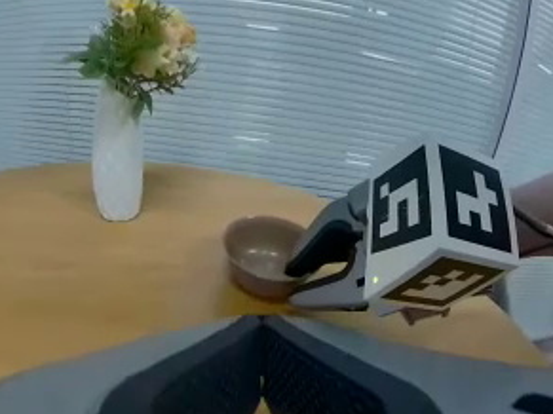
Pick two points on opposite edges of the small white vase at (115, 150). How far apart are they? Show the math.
Real size ~ 6.8 cm
Edge pixels: (94, 150), (143, 152)
Apparent size = sqrt((143 - 94)**2 + (152 - 150)**2) = 49 px
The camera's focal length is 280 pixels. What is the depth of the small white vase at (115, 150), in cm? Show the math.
Distance = focal length * real size / apparent size = 280 * 6.8 / 49 = 38.9 cm
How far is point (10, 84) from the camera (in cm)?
69.4
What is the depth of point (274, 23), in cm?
63.1
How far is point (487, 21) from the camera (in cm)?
58.0
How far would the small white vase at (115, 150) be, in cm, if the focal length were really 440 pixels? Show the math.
Distance = focal length * real size / apparent size = 440 * 6.8 / 49 = 61.1 cm
